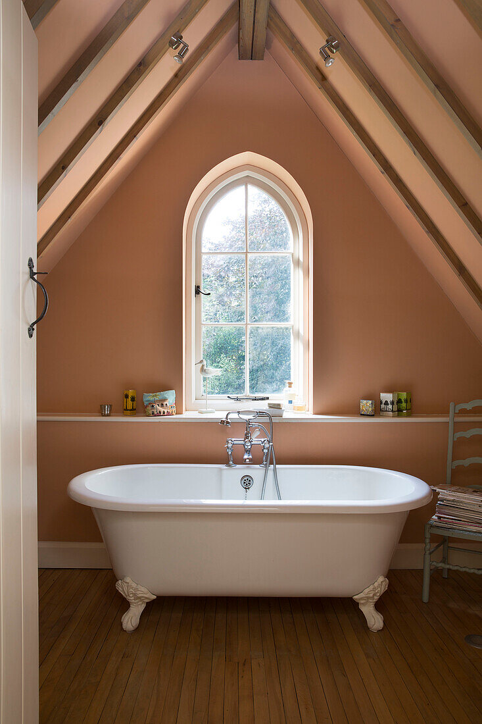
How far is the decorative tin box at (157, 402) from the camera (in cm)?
310.4
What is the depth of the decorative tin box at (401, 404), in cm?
311.9
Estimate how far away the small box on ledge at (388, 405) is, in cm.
309.0
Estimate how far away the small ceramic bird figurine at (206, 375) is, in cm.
319.5
